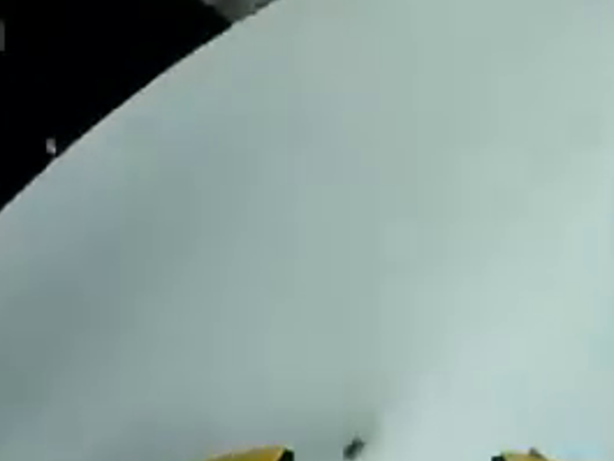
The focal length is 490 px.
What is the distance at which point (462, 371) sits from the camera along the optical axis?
0.18 m

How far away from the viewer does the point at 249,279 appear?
18.8 cm

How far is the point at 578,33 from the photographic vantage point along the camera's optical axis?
271mm

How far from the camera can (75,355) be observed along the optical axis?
16.8 centimetres

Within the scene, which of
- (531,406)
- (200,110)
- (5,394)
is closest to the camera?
(5,394)

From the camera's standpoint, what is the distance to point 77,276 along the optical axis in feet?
0.59

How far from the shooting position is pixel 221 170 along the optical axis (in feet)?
0.66

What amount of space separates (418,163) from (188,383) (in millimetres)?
135

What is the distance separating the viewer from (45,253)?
0.590 feet

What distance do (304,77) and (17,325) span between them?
6.59 inches

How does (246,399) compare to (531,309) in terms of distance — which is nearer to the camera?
(246,399)

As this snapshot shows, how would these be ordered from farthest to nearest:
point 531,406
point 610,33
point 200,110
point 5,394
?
point 610,33 > point 200,110 > point 531,406 > point 5,394

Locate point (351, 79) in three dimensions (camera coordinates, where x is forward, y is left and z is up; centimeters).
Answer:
(22.7, -2.0, 7.2)

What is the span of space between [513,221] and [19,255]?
0.22m

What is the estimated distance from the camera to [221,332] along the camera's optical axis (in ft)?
0.59

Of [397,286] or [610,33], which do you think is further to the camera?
[610,33]

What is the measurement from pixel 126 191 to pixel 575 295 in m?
0.20

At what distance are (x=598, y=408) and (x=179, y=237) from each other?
198 mm

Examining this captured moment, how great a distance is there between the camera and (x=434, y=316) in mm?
191

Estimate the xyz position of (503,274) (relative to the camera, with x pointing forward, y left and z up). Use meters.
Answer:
(0.202, -0.086, -0.020)

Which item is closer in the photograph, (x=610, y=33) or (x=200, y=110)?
(x=200, y=110)

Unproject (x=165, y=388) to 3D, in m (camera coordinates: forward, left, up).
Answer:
(0.169, 0.053, -0.057)

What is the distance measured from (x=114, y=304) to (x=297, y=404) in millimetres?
79
